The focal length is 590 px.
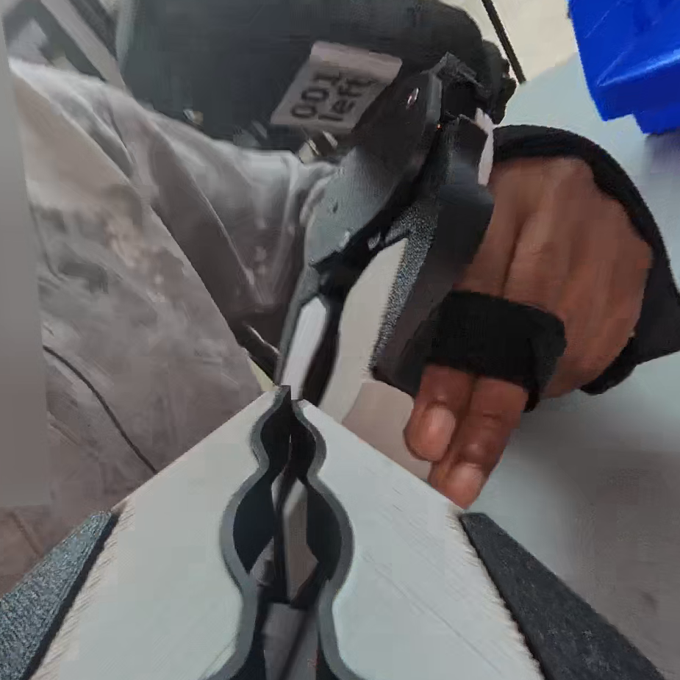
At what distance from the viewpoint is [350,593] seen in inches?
2.99

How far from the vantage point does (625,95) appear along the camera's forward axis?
42.7 centimetres

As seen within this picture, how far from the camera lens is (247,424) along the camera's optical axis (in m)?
0.117

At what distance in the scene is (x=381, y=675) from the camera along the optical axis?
6.4 centimetres

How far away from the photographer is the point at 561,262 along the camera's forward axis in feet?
0.638

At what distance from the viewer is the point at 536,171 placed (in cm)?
20.5

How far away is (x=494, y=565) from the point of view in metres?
0.083

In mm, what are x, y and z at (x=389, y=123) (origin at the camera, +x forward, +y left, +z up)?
(207, -14, 64)

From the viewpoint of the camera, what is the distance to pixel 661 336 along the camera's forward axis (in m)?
0.227

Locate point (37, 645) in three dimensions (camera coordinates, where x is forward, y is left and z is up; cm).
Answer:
(6.4, 3.7, -3.8)

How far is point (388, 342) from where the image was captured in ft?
0.504
